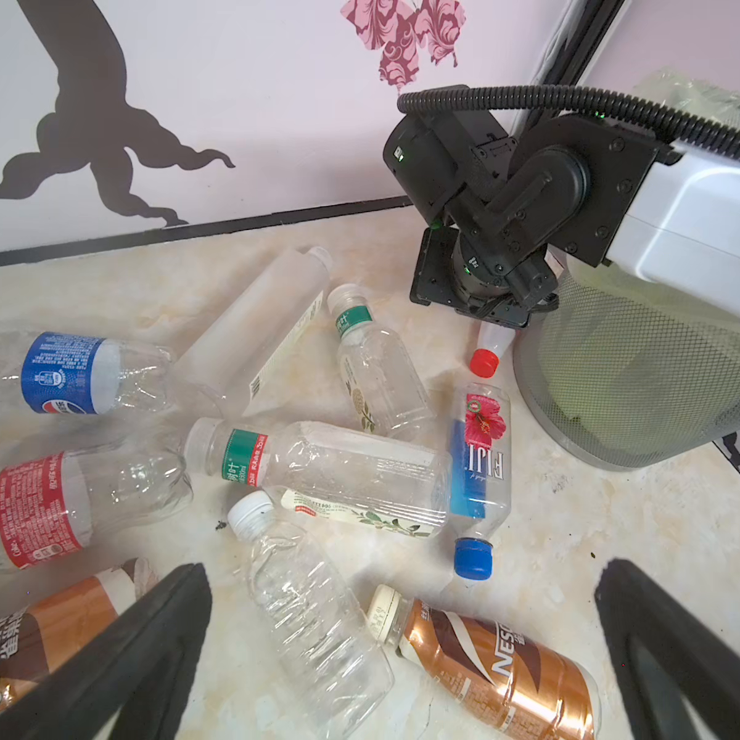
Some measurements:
<question>From the camera's view, to catch the blue-capped bottle near (x=42, y=371) before it topples sideways into the brown bottle near (x=523, y=689), put the support on its right or left side?</question>
<answer>right</answer>
<question>Would a robot be mistaken if it reported that the brown bottle near (x=523, y=689) appears right of the blue-capped bottle near (x=42, y=371) in the camera image?</question>
<answer>no</answer>
<question>Scanning the photo bottom row first and moving up, which gets encountered later, the blue-capped bottle near (x=42, y=371) or the brown bottle near (x=523, y=689)?</question>
<answer>the blue-capped bottle</answer>
<question>In a top-to-bottom list of what's in the photo, would the blue-capped bottle near (x=42, y=371) be placed after the brown bottle near (x=523, y=689)?</question>
<answer>no</answer>
